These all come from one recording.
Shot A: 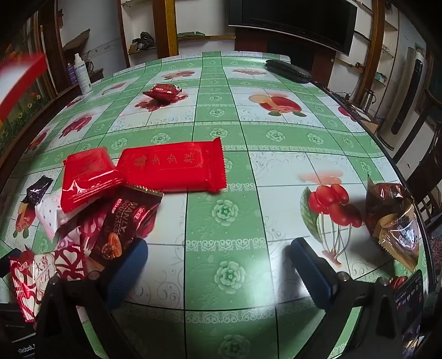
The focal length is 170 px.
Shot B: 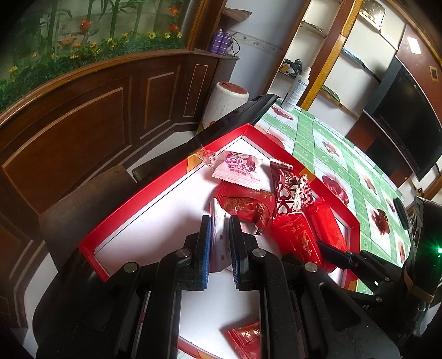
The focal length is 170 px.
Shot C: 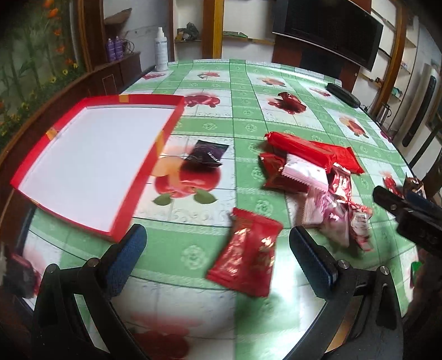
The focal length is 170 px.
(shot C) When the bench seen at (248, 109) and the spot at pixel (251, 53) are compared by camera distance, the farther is the spot at pixel (251, 53).
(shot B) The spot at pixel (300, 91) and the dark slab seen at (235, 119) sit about 11.6 inches from each other.
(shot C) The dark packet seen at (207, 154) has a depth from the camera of 7.9 inches.
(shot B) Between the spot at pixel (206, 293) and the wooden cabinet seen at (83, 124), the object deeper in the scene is the wooden cabinet seen at (83, 124).
